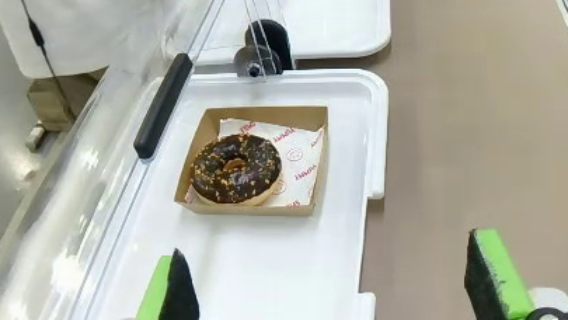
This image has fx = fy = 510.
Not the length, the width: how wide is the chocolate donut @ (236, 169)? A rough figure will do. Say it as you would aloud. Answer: ninety millimetres
